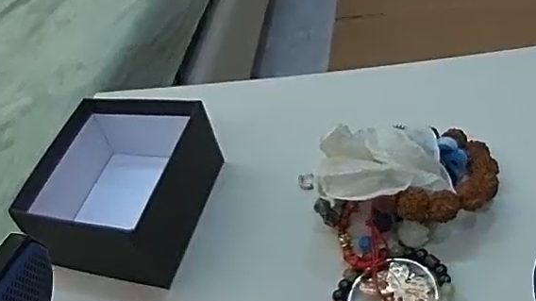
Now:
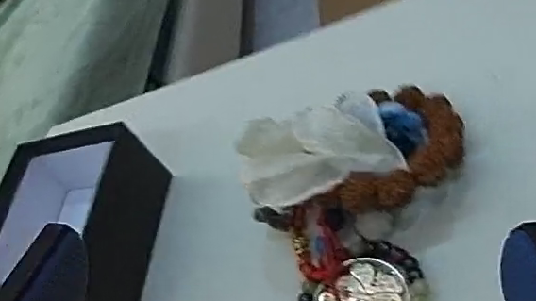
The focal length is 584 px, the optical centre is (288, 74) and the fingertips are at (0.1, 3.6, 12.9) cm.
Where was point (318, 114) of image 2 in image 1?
[384, 134]
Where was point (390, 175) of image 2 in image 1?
[442, 194]
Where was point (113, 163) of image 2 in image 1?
[186, 135]
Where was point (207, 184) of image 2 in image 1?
[257, 175]
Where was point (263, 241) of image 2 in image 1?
[310, 231]
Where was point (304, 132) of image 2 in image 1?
[373, 145]
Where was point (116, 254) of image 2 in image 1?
[172, 216]
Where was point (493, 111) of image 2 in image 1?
[521, 165]
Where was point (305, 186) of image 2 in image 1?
[370, 189]
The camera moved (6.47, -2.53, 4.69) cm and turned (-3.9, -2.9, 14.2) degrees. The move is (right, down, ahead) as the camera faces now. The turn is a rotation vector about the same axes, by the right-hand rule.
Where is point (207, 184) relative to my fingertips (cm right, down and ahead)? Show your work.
Same point in image 1: (257, 175)
Lens distortion: small
Corrected for the turn = (257, 175) rotated by (3.9, 2.9, -14.2) degrees = (307, 136)
Shift in x = 307 - 207 = 100 px
Pixels from centre = 307 - 288 = 19 px
Depth = (focal length × move right - pixels from centre × move ahead) / shift = (584 × 6.47 - 19 × 4.69) / 100 = (3778.48 - 89.11) / 100 = 3689.37 / 100 = 36.9 cm
Right of the camera ≈ -5.2 cm
Down from the camera ≈ 7.1 cm
From the fingertips = (right, down, depth) - fingertips = (-5.2, 7.1, 36.9) - (0.1, 3.6, 12.9) = (-5.3, 3.5, 24.0) cm
Would the fingertips close on that exact spot? no
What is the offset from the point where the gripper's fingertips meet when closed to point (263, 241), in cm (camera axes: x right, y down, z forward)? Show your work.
Same point in image 1: (310, 231)
Lens distortion: small
Corrected for the turn = (310, 231) rotated by (3.9, 2.9, -14.2) degrees = (371, 176)
Shift in x = 371 - 263 = 108 px
Pixels from centre = 371 - 288 = 83 px
Depth = (focal length × move right - pixels from centre × move ahead) / shift = (584 × 6.47 - 83 × 4.69) / 108 = (3778.48 - 389.27) / 108 = 3389.21 / 108 = 31.4 cm
Right of the camera ≈ -1.4 cm
Down from the camera ≈ 9.2 cm
From the fingertips = (right, down, depth) - fingertips = (-1.4, 9.2, 31.4) - (0.1, 3.6, 12.9) = (-1.5, 5.6, 18.5) cm
Would the fingertips close on that exact spot? no
